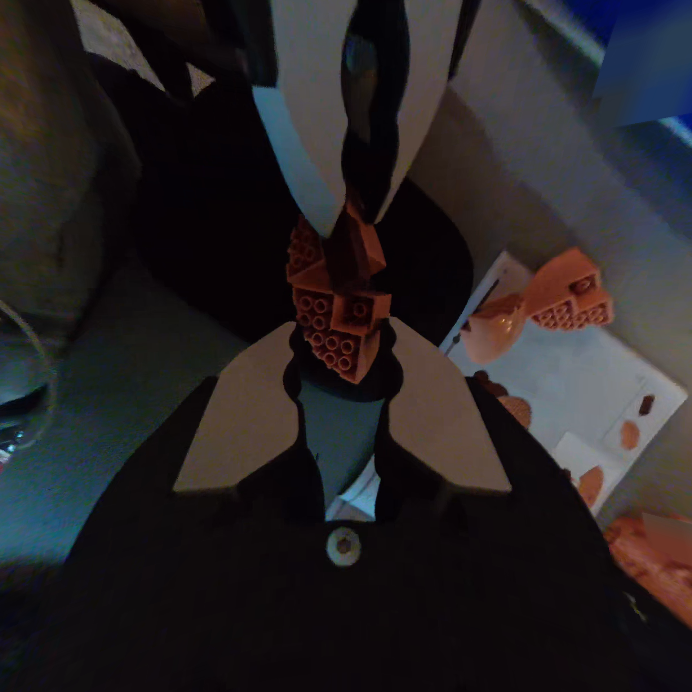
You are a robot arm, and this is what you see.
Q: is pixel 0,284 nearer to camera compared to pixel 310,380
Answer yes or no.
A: Yes.
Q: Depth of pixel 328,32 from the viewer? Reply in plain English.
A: Measured from the camera, pixel 328,32 is 80 millimeters away.
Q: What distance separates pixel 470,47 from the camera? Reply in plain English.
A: The scene depth at pixel 470,47 is 166 millimeters.
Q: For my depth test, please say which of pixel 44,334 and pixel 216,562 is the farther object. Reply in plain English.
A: Ranking pixel 44,334 and pixel 216,562 by depth, the farther comes out as pixel 44,334.
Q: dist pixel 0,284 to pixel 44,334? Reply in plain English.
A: The actual distance between pixel 0,284 and pixel 44,334 is close to 43 millimeters.
